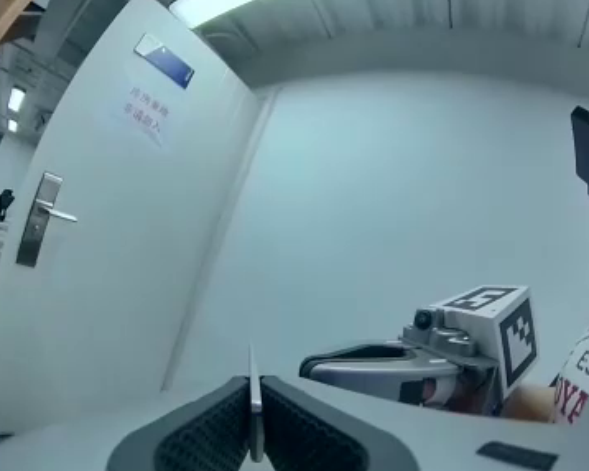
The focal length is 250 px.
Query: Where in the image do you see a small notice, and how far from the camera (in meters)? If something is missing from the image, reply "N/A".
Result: (148, 116), 0.894m
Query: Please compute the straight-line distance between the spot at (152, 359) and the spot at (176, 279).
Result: around 0.462m
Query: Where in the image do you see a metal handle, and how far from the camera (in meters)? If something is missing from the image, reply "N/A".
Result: (40, 219), 0.599m
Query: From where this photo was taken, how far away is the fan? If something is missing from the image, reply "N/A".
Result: N/A
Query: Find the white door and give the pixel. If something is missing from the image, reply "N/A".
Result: (112, 265)
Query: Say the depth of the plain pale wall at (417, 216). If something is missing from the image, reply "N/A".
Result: around 0.923m
